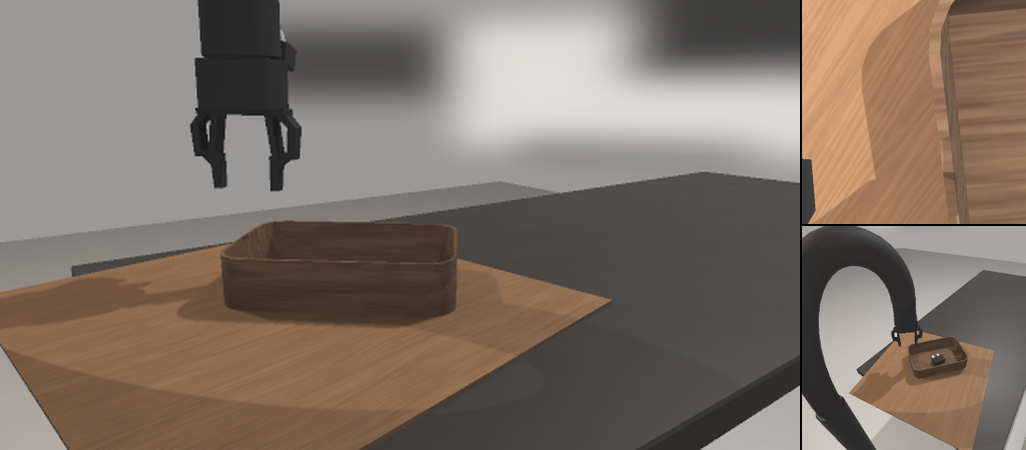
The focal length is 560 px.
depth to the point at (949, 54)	19.2 centimetres
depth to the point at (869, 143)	22.2 centimetres
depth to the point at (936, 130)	21.7 centimetres
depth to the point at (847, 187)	22.9 centimetres
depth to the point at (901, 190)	22.7 centimetres
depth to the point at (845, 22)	20.8 centimetres
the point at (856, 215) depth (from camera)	23.3 centimetres
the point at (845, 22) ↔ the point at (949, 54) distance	4.2 centimetres
